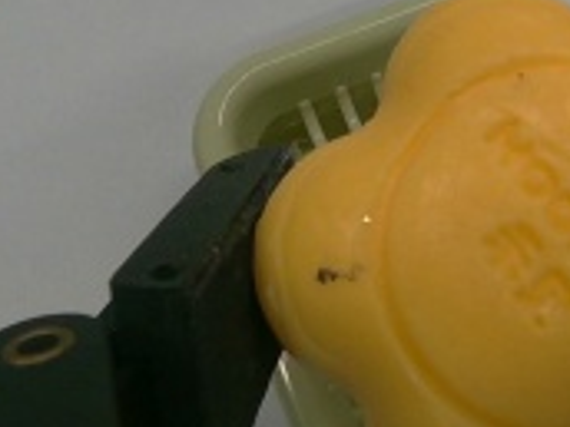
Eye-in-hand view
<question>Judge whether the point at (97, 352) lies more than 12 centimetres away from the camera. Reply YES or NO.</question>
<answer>NO</answer>
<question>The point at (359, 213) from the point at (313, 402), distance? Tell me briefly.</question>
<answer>Around 7.0 centimetres, point to point.</answer>
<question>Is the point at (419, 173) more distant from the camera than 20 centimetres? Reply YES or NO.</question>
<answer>NO</answer>
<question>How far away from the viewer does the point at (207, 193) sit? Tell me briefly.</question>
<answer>Maybe 8.9 centimetres.</answer>
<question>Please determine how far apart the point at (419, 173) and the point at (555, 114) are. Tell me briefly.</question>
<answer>They're about 1.4 centimetres apart.</answer>
